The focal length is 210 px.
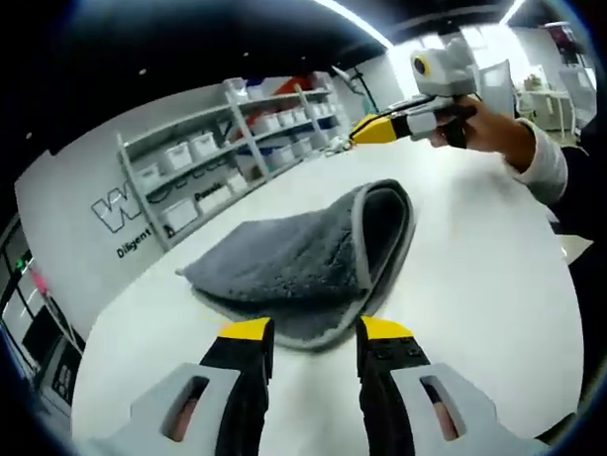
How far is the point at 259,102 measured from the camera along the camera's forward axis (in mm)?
2769

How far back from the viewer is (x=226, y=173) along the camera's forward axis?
290.9 cm

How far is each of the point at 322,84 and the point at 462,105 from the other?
5.350m

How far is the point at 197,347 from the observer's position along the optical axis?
187mm

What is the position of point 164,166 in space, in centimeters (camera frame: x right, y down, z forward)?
(-150.9, -65.8, 183.4)

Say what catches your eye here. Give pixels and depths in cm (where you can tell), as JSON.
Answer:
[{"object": "grey towel", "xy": [308, 257]}, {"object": "white table", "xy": [486, 286], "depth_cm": 10.7}, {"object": "white shelf rack", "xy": [229, 153]}]

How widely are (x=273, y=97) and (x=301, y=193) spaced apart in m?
3.077

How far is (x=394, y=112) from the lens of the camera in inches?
8.31

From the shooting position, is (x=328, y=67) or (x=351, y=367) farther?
(x=328, y=67)

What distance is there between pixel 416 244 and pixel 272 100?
11.613 feet

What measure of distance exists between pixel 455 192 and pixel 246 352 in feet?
1.001

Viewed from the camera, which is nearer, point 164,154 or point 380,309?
point 380,309

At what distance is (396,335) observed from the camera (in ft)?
0.260

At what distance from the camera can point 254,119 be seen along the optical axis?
10.680 ft

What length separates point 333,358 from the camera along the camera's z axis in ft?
0.415

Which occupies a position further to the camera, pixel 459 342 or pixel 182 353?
pixel 182 353

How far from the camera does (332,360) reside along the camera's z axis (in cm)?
12.5

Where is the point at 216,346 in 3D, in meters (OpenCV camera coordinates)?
(-0.039, 0.052, 0.076)
